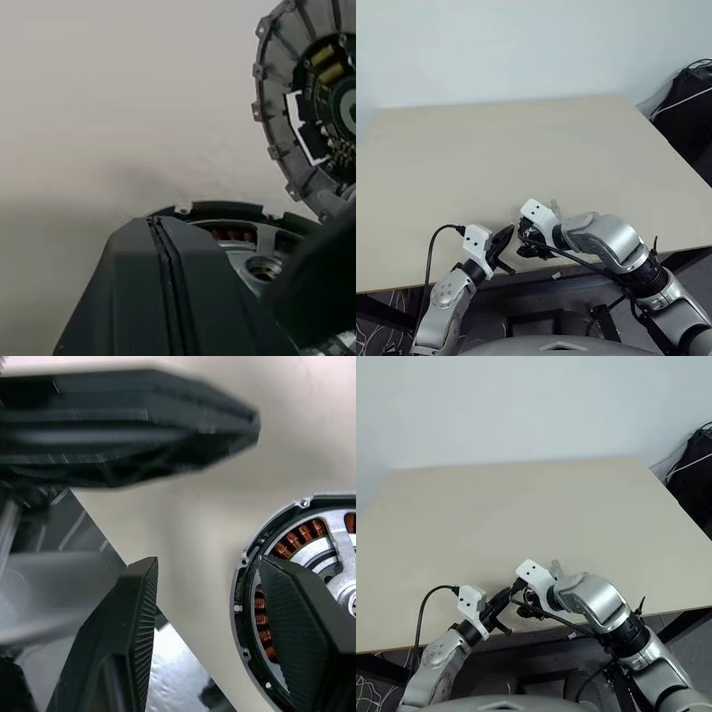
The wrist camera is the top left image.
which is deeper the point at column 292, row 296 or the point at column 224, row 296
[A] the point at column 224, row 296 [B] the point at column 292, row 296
B
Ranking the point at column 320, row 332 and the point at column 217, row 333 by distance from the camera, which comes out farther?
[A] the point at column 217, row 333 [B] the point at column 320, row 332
B
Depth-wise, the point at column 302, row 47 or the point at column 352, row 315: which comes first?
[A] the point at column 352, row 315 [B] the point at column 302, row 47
A
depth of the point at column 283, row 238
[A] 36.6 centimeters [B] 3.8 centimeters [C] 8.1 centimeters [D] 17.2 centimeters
D
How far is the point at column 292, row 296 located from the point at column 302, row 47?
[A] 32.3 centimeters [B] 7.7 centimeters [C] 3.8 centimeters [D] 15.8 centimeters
B
